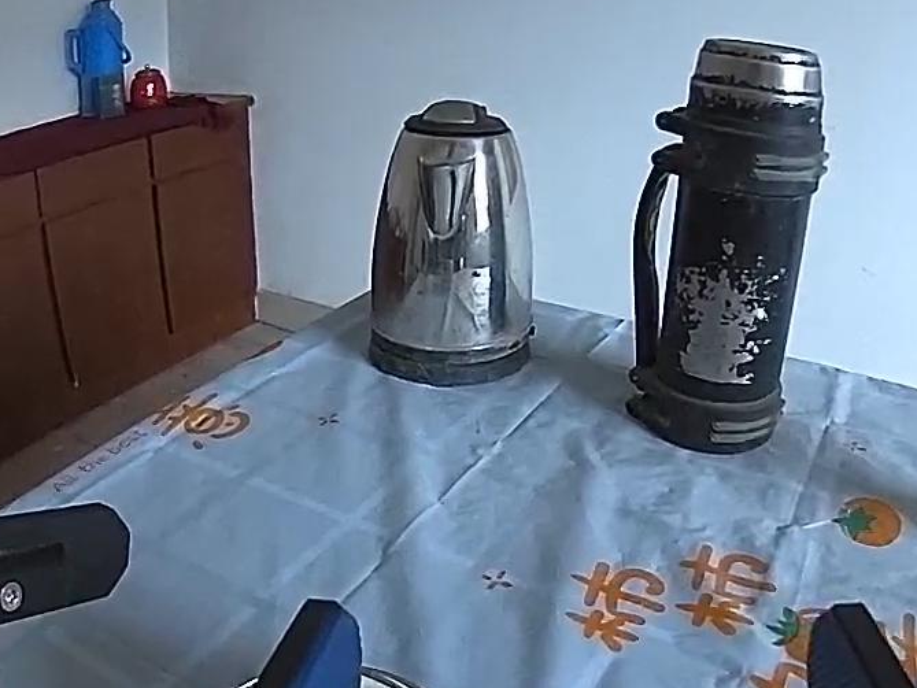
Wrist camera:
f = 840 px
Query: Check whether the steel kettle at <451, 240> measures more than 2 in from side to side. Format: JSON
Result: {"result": true}
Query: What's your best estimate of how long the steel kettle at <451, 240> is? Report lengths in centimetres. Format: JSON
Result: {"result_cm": 26}
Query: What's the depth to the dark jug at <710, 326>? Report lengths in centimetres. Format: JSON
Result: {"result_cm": 66}
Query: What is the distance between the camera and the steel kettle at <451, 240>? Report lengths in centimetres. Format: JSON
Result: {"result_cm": 74}
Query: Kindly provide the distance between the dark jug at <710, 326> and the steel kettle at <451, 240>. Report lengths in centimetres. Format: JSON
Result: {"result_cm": 25}
